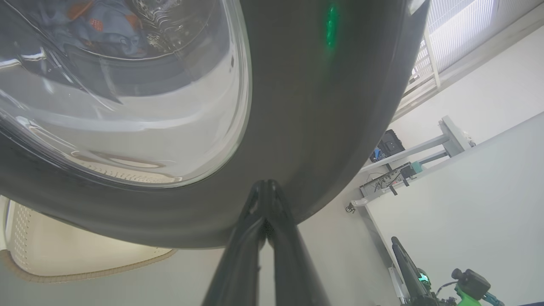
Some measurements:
Looking through the camera, the point at [461, 59] is about 2.47 meters away.
The vector from the point at [468, 10] to the point at [473, 69] has a length of 0.73 meters.
Measured from the camera, the point at [416, 181] is 1.37 meters away.
From the viewpoint of this photo, the point at [457, 69] is 2.49 meters away.
Of the two, the point at [473, 69] and the point at [415, 229], the one nearest the camera is the point at [415, 229].
